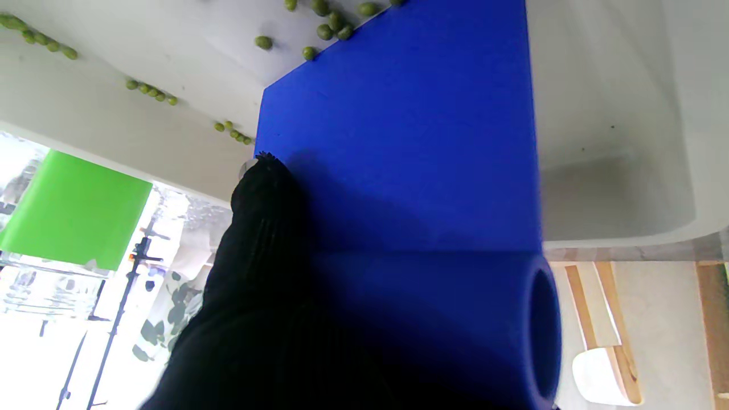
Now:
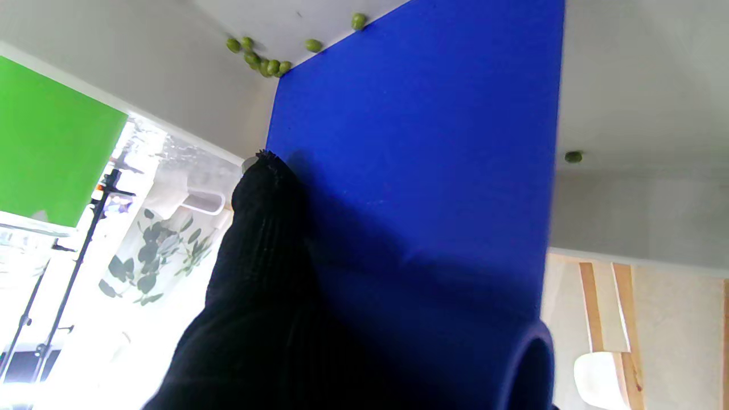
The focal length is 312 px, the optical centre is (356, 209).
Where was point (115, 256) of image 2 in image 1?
[146, 320]
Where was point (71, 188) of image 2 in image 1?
[111, 240]
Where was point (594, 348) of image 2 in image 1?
[589, 346]
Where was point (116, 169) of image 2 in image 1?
[145, 237]
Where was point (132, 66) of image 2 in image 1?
[151, 149]
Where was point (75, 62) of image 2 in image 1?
[114, 151]
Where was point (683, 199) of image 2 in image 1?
[561, 187]
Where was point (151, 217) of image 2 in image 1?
[178, 279]
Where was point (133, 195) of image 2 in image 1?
[161, 260]
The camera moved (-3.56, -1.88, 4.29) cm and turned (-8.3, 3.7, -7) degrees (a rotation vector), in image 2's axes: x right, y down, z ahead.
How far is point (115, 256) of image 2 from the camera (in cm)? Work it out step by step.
Same point in image 1: (146, 320)
Lens distortion: small
With the camera's turn undone = (146, 320) rotated by (8.3, -3.7, 7) degrees = (114, 248)
Parallax in y = 248 − 256 = -8 px, too small to triangulate
Estimated depth ≈ 100.5 cm
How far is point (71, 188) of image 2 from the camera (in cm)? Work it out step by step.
Same point in image 1: (111, 240)
Lens distortion: small
With the camera's turn undone = (111, 240) rotated by (8.3, -3.7, 7) degrees = (77, 162)
Parallax in y = 162 − 188 = -26 px
Pixels from centre = 162 − 209 = -47 px
Depth = (focal length × move down − pixels from centre × move ahead) ÷ parallax = (312 × (-1.88) − (-47) × 4.29) ÷ (-26) = (-586.56 − (-201.63)) ÷ (-26) = -384.93 ÷ (-26) = 14.8 cm
